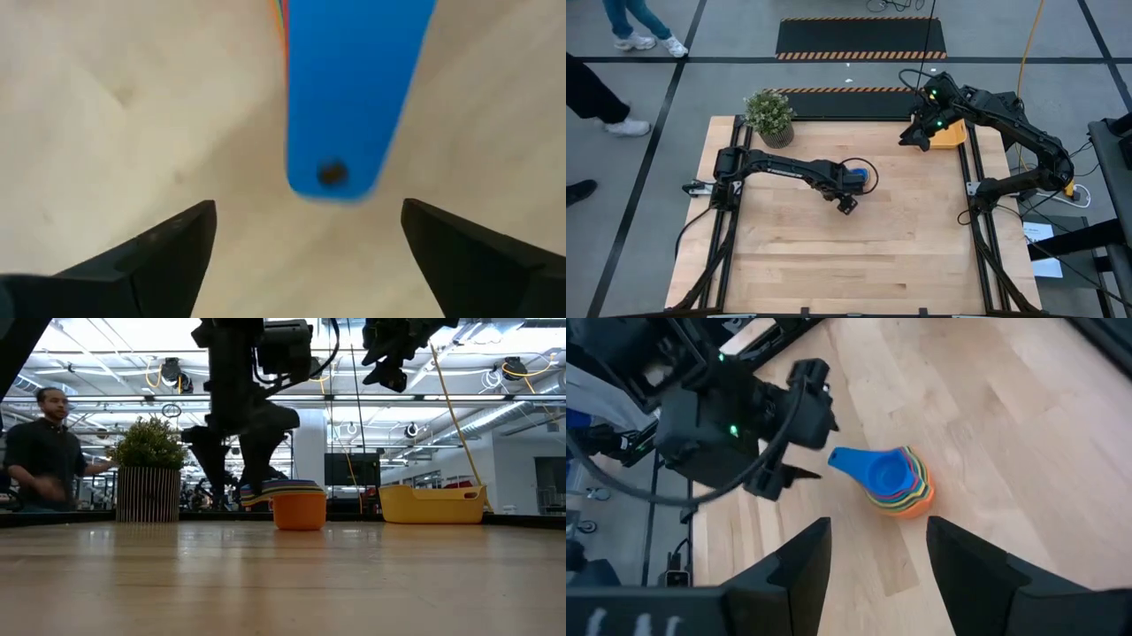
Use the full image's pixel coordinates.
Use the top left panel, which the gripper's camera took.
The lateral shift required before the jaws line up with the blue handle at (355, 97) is 0.9 centimeters to the right.
